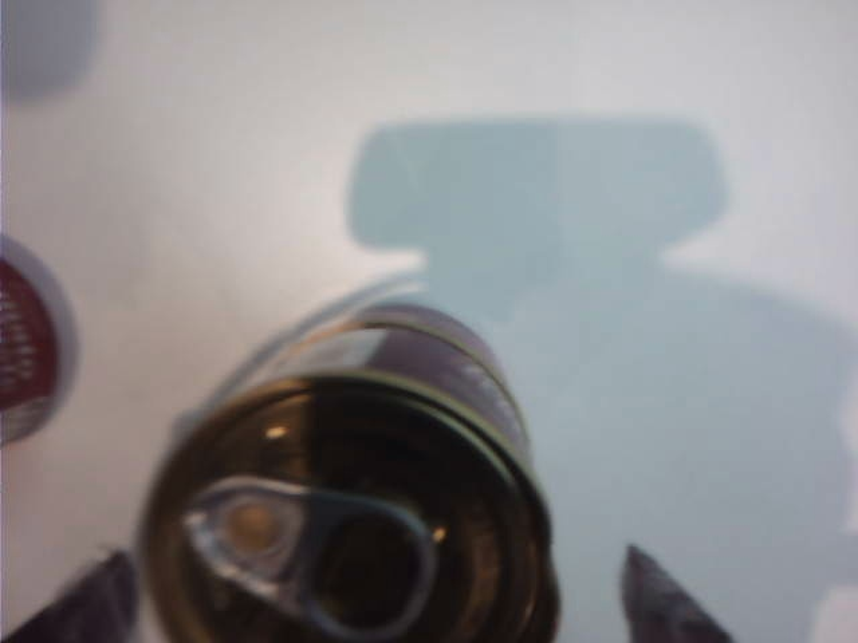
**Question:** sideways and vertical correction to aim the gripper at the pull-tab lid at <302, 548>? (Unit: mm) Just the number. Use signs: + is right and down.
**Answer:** (-9, -14)

